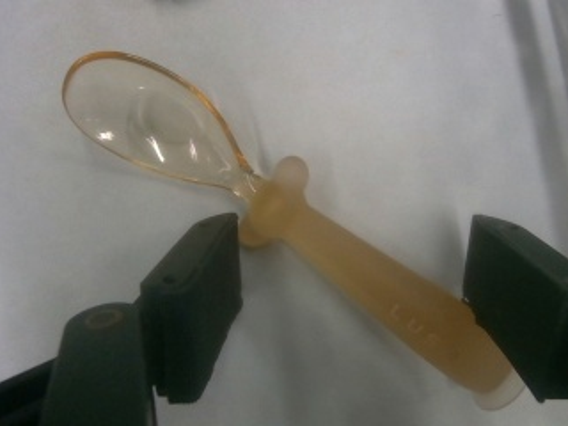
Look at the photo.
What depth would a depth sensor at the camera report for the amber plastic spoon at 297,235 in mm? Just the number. 99
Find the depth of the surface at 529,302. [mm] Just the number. 66
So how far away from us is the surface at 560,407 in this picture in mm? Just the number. 93
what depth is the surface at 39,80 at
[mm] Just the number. 110
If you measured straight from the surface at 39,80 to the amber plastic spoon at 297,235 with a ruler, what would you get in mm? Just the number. 81
